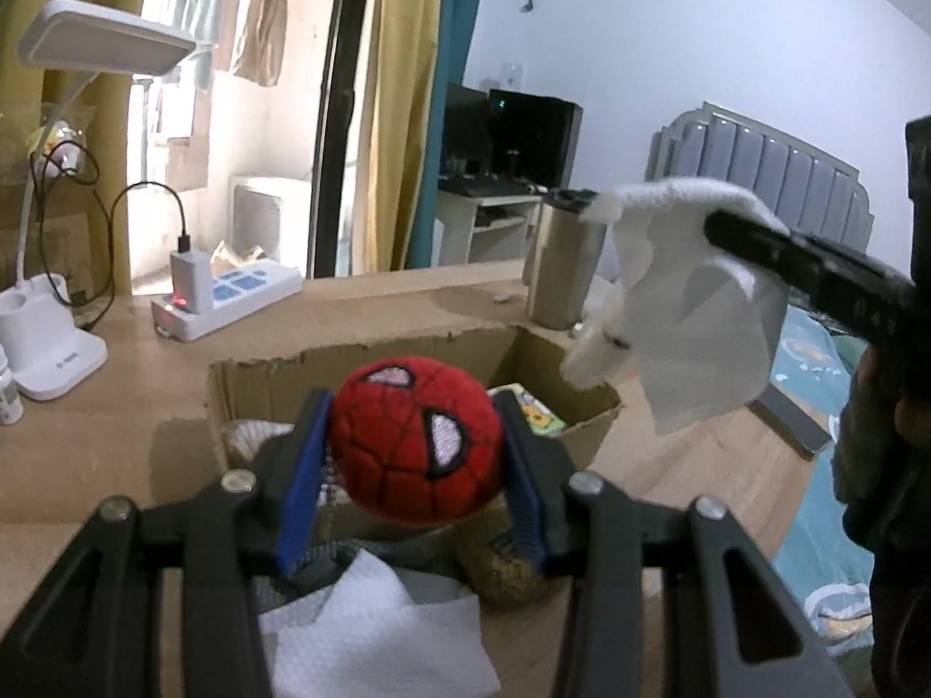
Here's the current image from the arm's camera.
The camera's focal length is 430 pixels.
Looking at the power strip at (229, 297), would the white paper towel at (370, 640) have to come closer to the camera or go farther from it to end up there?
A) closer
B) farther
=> B)
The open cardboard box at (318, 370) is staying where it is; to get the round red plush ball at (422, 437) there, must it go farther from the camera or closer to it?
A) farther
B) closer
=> A)
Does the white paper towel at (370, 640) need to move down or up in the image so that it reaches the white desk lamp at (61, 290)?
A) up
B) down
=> A)
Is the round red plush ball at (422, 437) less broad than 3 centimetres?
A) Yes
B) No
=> B)
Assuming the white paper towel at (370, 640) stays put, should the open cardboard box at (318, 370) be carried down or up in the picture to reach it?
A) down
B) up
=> A)
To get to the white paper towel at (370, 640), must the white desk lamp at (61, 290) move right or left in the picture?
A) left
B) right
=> B)
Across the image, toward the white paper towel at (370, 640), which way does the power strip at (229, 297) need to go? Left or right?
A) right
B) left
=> A)
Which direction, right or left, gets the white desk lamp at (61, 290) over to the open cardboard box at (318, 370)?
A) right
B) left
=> A)
